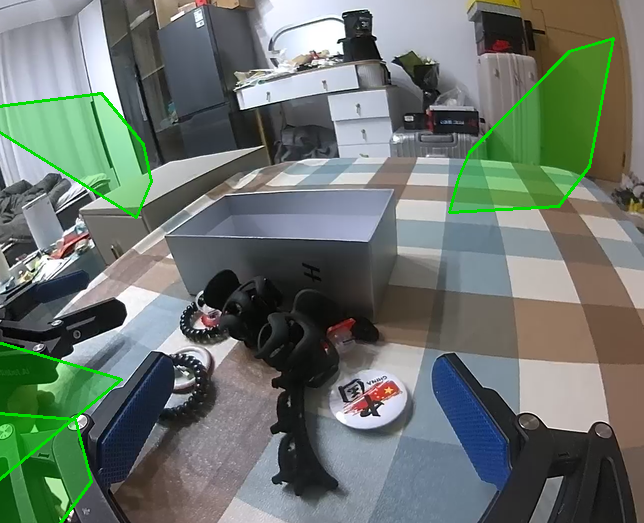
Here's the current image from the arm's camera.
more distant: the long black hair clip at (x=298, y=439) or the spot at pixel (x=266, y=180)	the spot at pixel (x=266, y=180)
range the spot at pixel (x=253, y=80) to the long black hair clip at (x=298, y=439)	2023 millimetres
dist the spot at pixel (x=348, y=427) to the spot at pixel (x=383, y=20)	2192 millimetres
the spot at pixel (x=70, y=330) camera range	129 millimetres
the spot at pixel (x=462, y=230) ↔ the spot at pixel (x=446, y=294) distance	114 millimetres
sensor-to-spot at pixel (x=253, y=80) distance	1683 millimetres
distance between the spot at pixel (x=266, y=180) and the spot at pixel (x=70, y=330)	489 millimetres
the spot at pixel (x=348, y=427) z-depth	147 millimetres
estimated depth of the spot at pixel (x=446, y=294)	227 millimetres
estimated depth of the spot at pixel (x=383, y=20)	1530 millimetres
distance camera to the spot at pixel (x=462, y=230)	307 millimetres
